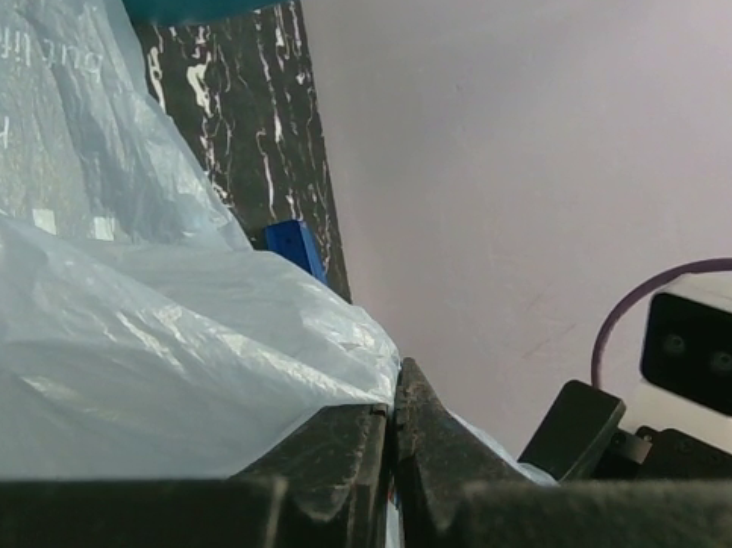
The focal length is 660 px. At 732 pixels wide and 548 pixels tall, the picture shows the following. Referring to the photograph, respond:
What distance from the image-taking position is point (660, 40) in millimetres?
651

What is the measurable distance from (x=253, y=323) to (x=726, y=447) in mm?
181

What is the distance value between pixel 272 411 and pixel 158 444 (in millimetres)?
28

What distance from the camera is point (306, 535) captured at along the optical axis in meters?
0.04

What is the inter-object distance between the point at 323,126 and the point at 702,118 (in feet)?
1.33

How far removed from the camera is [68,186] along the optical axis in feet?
0.94

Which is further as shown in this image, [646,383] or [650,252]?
[650,252]

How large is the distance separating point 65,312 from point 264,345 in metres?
0.04

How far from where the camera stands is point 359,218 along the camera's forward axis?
75.8 cm

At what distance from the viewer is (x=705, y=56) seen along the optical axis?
63.6 centimetres

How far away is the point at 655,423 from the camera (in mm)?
239

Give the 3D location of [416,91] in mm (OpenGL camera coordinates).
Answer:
(57, 204, -736)

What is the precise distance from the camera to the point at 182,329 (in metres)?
0.14

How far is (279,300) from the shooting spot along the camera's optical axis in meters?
0.15

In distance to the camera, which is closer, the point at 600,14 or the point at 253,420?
the point at 253,420

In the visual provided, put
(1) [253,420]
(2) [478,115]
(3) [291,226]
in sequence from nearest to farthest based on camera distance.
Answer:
(1) [253,420] < (3) [291,226] < (2) [478,115]

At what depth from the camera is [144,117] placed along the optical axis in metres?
0.32

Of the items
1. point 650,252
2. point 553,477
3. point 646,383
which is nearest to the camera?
point 553,477

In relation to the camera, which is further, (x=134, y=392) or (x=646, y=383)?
(x=646, y=383)

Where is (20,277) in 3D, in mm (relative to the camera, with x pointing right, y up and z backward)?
(-75, -1, -146)

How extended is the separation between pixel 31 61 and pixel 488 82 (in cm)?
51.9

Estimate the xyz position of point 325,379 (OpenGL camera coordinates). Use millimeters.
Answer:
(-8, -21, -128)

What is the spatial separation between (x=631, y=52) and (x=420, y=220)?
0.28m
